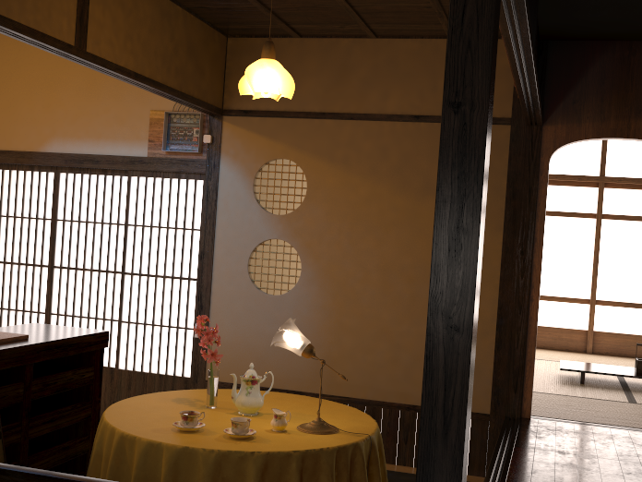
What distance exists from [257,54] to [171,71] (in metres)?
0.95

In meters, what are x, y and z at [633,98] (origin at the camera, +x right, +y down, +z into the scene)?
(2.08, -0.95, 5.38)

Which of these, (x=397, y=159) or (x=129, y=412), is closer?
(x=129, y=412)

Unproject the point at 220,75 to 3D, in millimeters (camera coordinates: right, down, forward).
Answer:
(-746, -1236, 6149)

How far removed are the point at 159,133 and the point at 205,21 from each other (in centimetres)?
99

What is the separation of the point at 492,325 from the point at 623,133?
5.11ft

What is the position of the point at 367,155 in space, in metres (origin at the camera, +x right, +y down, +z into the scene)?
(0.34, -0.61, 5.89)

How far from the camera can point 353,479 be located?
359 cm

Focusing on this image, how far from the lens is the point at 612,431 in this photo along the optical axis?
17.4 ft

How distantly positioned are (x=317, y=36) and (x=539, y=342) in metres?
5.19

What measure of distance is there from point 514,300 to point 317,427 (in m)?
2.33

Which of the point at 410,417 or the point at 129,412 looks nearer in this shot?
the point at 129,412

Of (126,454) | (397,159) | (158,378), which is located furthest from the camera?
(158,378)

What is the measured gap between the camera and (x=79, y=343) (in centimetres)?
438

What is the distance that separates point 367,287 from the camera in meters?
5.88

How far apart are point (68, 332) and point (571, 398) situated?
3968mm

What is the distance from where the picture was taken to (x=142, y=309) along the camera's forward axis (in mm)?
8310

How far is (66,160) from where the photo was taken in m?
6.58

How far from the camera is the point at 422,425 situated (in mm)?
1848

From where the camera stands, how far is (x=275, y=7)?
5341 millimetres

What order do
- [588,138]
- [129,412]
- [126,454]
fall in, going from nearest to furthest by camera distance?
[126,454] → [129,412] → [588,138]

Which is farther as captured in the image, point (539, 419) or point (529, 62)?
point (539, 419)

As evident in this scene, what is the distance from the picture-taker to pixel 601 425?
5486 mm
